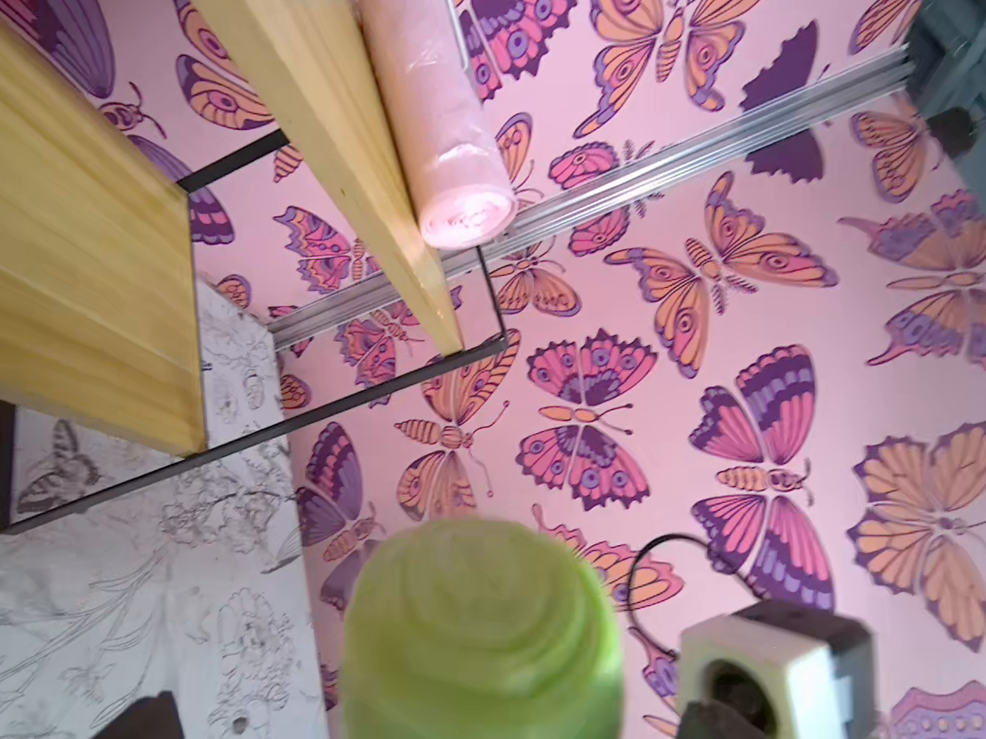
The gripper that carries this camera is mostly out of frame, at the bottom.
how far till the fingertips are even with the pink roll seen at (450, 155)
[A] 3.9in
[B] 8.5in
[B] 8.5in
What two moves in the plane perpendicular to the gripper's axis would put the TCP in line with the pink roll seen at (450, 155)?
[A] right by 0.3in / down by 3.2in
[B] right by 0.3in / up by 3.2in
[B] right by 0.3in / up by 3.2in
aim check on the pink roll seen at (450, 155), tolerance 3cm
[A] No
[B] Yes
[A] No
